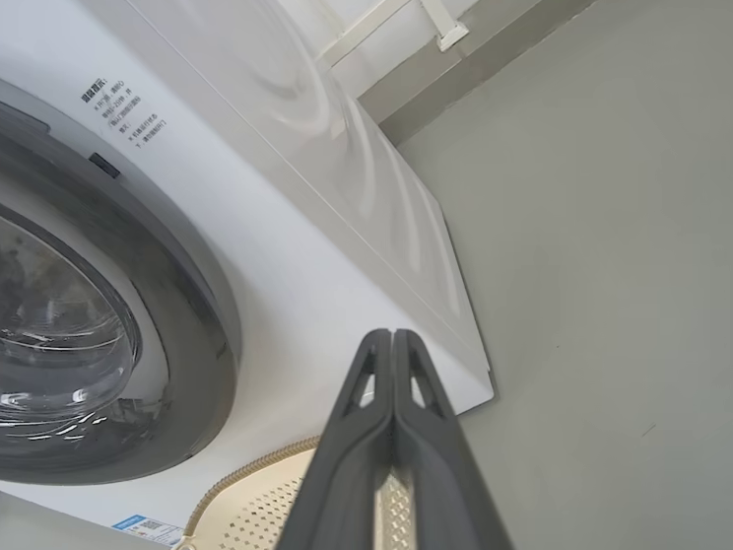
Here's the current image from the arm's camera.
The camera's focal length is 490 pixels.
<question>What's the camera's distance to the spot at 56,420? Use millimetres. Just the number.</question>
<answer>507</answer>
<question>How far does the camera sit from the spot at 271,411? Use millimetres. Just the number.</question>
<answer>526</answer>
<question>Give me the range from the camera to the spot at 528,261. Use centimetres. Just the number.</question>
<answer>63.3</answer>
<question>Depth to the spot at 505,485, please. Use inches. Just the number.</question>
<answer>19.0</answer>
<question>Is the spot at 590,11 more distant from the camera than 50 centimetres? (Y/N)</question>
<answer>Y</answer>
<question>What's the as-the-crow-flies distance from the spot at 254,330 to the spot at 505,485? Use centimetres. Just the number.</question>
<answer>29.1</answer>
